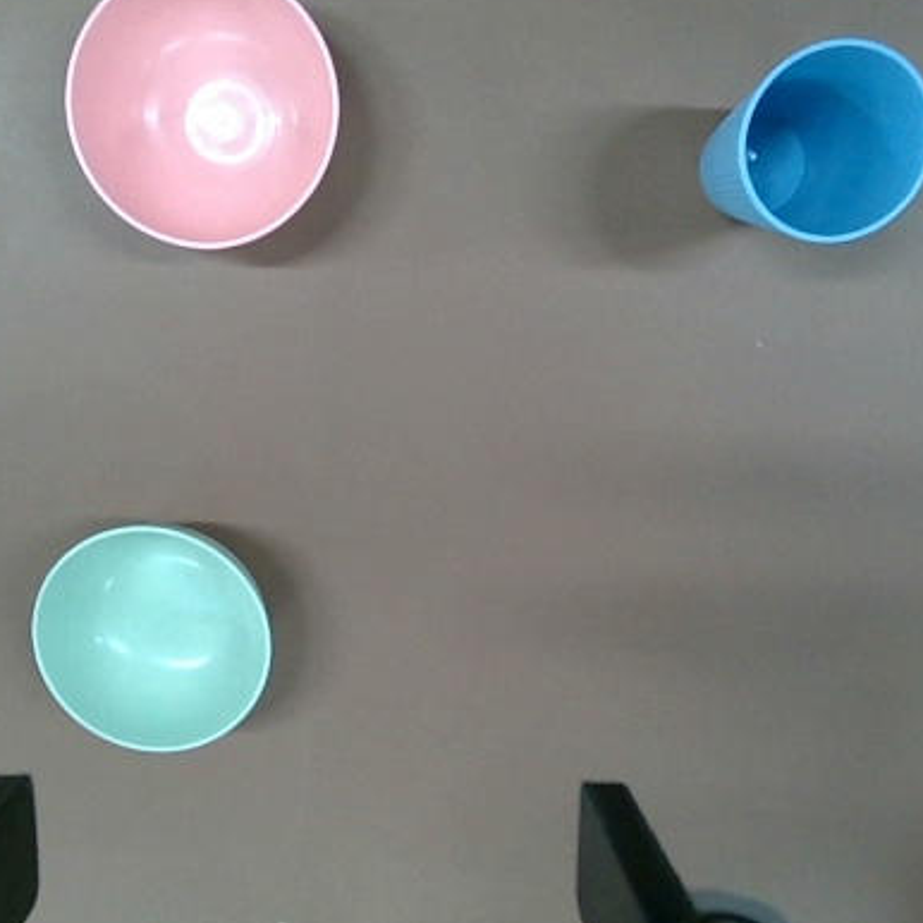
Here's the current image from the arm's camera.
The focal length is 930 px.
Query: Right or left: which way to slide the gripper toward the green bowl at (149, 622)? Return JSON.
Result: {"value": "left"}
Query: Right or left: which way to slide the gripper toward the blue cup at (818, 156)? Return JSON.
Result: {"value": "right"}
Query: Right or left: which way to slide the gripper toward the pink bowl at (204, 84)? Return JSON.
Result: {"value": "left"}
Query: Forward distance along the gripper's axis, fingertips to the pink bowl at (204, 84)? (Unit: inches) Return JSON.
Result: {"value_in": 13.9}
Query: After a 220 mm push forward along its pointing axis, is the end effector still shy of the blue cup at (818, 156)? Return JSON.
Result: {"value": true}
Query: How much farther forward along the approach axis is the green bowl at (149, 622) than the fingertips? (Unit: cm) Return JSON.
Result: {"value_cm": 39.4}
